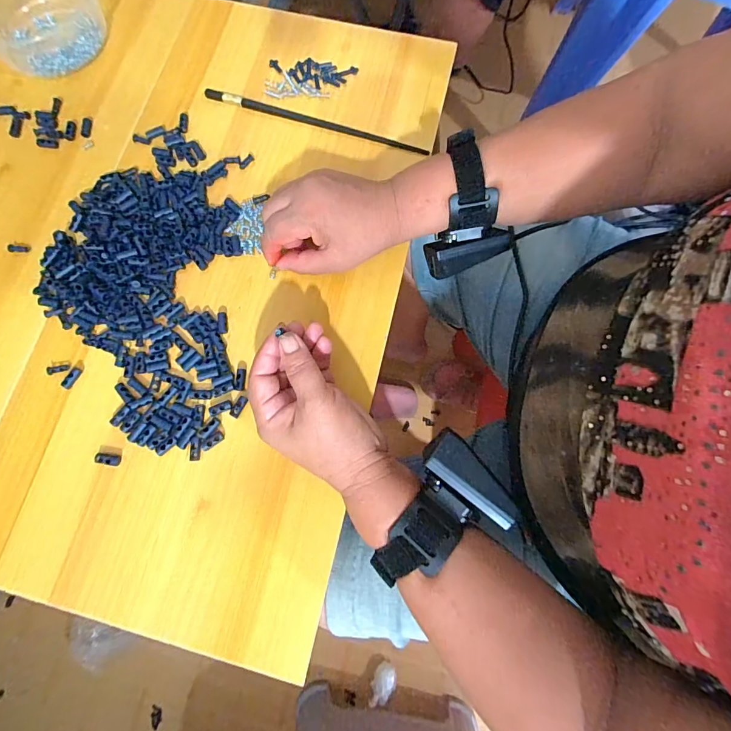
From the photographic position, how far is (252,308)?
338 millimetres

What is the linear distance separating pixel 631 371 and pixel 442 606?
166 millimetres

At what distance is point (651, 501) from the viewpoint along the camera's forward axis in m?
0.188

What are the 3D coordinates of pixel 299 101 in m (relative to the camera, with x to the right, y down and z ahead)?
(-0.067, -0.263, 0.370)

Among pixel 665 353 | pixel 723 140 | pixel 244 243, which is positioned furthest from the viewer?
pixel 244 243

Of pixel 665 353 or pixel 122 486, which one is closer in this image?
pixel 665 353

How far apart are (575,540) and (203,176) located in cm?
41.2

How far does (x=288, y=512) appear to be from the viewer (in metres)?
0.311

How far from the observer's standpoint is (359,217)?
0.286m

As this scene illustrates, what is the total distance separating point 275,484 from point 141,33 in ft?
1.539

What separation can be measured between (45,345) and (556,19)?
1279mm

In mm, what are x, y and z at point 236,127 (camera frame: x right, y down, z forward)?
(-128, -234, 363)

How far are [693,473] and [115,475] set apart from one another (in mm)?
357

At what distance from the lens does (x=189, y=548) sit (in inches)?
11.76

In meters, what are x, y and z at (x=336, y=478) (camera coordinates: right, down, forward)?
(-0.022, 0.074, 0.269)

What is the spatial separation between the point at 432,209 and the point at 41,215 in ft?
1.150

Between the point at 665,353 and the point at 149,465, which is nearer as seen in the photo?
the point at 665,353

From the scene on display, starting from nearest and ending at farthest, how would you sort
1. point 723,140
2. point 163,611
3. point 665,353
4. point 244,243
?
point 665,353 → point 723,140 → point 163,611 → point 244,243

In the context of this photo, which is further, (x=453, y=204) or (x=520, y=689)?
(x=453, y=204)

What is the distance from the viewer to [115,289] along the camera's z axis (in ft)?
1.048

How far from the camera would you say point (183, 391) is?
1.030 ft

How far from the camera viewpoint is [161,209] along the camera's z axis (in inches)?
13.18

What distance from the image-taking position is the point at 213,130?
359mm
